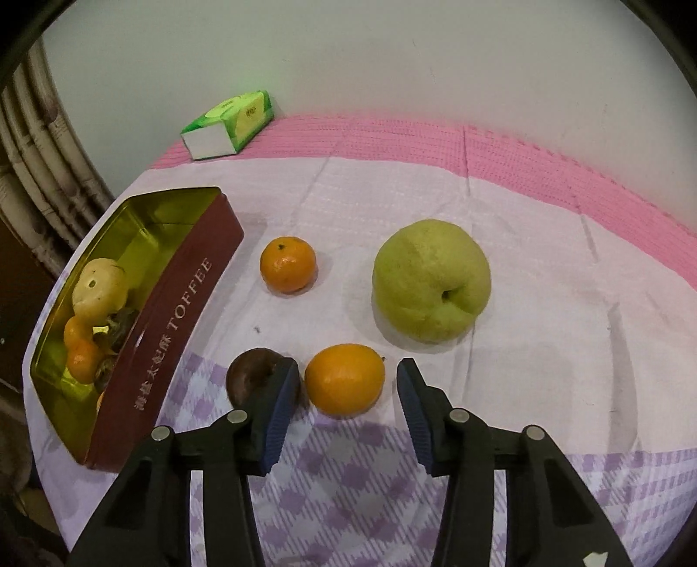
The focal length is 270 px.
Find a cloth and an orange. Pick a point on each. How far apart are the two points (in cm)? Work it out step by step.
Cloth: at (337, 485), depth ≈ 11.6 cm
Orange: at (344, 377), depth ≈ 12.0 cm
Offset across the image ≈ 6.3 cm
Depth offset = 12.0 - 11.6 = 0.4 cm
Total distance = √(offset across the image² + depth offset²) = √(6.3² + 0.4²) = 6.3 cm
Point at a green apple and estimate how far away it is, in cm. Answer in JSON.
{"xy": [431, 276], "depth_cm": 11.8}
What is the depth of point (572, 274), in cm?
16.6
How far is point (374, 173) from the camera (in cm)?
25.2
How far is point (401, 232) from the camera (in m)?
0.136
